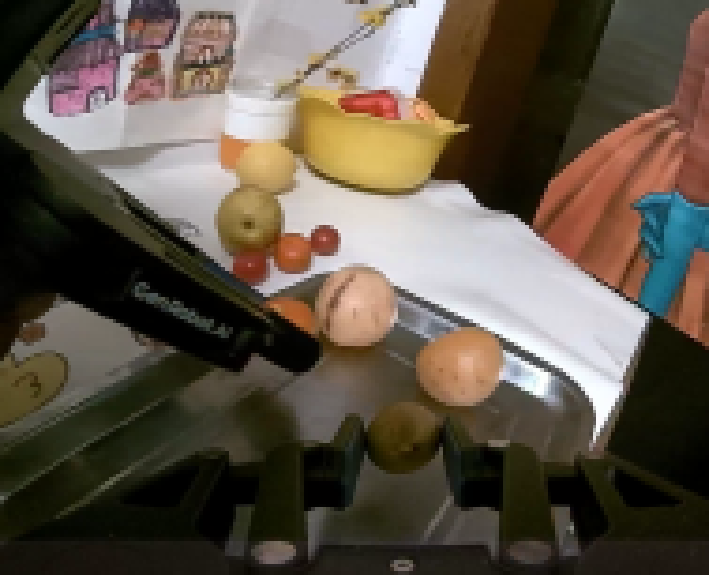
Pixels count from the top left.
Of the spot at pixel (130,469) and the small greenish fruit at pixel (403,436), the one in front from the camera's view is the small greenish fruit at pixel (403,436).
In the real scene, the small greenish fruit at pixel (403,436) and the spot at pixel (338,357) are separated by 12 cm, point to point.
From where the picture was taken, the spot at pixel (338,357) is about 25 cm away.
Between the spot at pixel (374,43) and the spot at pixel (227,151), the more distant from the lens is the spot at pixel (374,43).
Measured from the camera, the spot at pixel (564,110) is 67 cm away.
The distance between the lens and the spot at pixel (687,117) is 53 cm.
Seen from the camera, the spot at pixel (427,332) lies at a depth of 29 cm.
